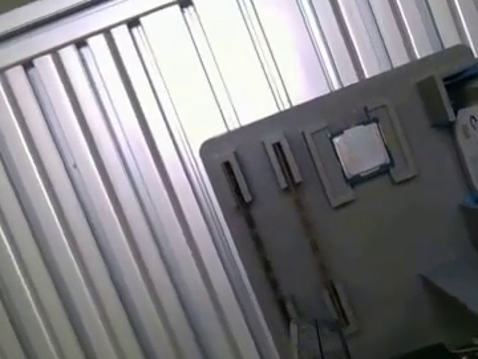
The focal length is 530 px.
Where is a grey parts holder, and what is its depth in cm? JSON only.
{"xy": [343, 190], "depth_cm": 36.2}
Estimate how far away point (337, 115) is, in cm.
36.4
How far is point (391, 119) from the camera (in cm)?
35.8
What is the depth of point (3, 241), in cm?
37.1
